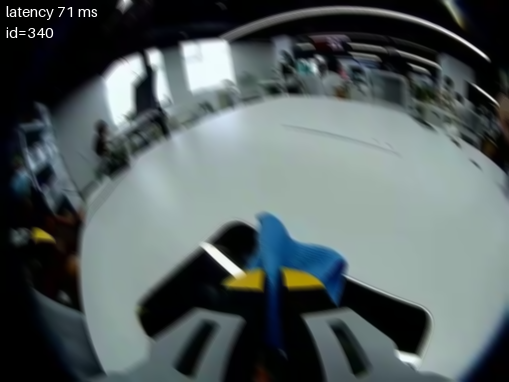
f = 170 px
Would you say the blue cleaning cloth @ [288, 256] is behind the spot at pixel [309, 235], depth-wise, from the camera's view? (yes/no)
No.
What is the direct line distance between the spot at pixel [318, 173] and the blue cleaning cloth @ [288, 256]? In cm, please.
15.4 centimetres.
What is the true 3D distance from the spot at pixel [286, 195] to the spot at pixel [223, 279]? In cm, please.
12.4 centimetres.
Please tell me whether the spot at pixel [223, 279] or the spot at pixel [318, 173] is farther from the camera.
The spot at pixel [318, 173].
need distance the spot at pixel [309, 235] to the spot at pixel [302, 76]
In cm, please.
207.9 centimetres.
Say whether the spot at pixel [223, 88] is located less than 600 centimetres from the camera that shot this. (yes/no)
Yes.
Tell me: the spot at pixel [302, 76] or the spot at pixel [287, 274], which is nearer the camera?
The spot at pixel [287, 274].
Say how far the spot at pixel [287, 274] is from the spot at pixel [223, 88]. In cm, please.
464.9 centimetres.
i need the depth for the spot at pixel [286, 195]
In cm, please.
20.8 centimetres.
